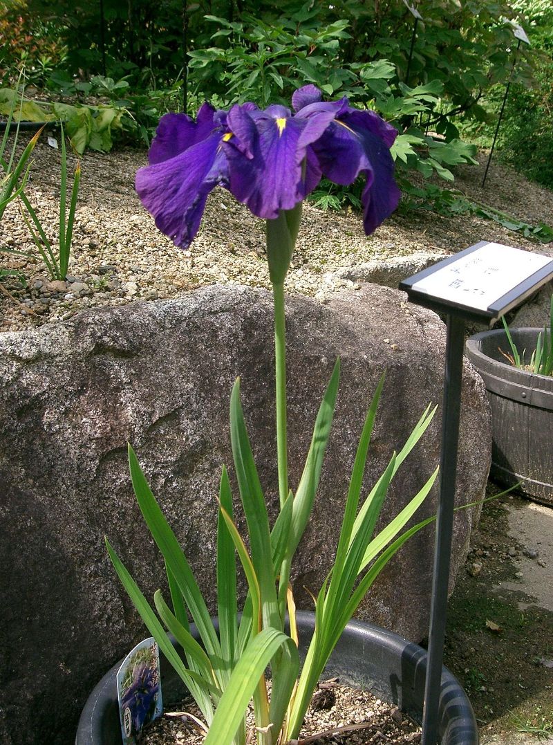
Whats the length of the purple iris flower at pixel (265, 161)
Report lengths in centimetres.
About 17.1 cm
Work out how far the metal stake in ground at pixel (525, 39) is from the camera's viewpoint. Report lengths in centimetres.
About 228.2 cm
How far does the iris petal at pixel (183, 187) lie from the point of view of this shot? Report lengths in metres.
About 0.737 m
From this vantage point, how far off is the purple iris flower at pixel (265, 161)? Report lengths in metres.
About 0.708 m
